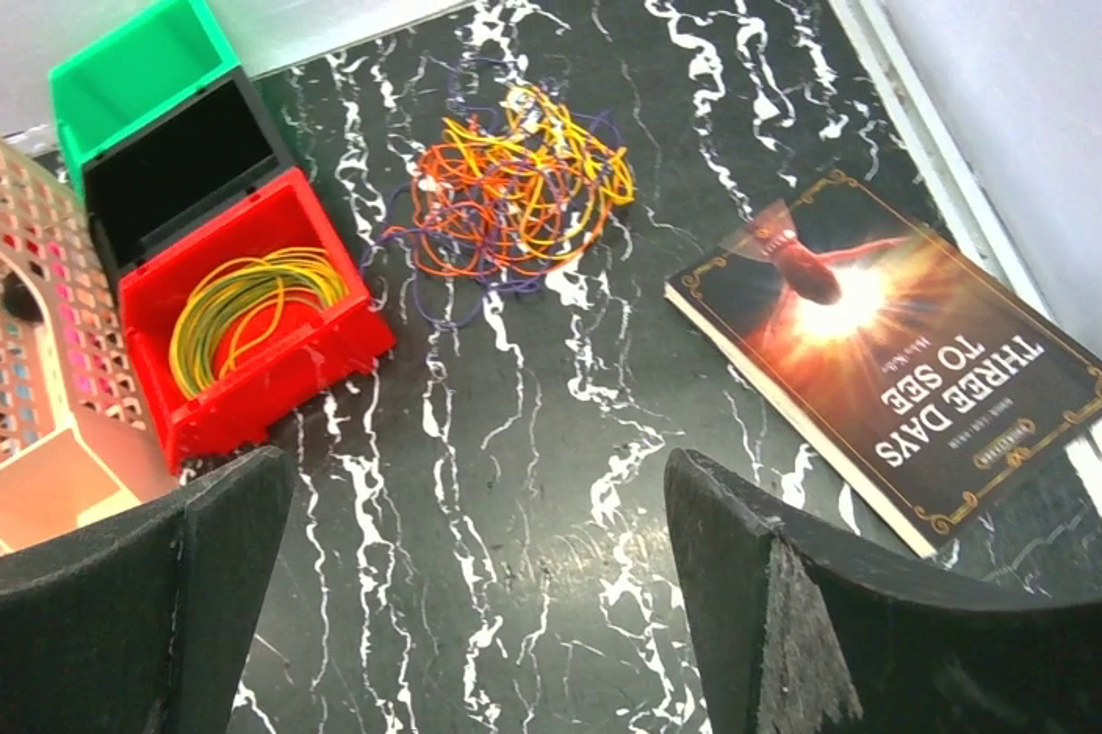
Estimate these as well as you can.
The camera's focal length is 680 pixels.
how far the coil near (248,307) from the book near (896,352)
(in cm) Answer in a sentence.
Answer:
Measured point to point, the coil and the book are 43.4 cm apart.
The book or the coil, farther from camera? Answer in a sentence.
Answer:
Of the book and the coil, the more distant from the viewpoint is the coil.
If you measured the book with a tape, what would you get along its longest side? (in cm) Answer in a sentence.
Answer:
Based on the photo, the length of the book is estimated at 20.5 cm.
